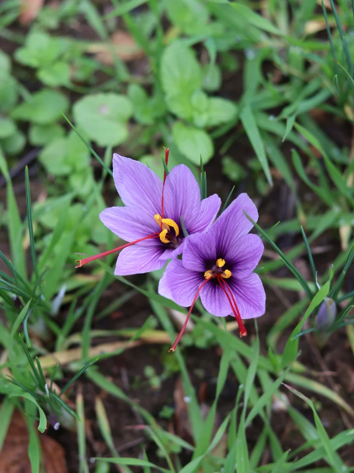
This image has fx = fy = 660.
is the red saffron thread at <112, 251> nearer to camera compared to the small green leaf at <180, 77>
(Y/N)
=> Y
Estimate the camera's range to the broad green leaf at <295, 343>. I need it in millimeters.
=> 304
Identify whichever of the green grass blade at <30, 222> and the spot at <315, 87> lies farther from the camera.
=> spot at <315, 87>
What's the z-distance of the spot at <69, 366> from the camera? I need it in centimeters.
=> 36.2
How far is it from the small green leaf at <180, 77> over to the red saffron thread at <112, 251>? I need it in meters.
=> 0.150
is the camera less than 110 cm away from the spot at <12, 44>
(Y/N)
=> Y
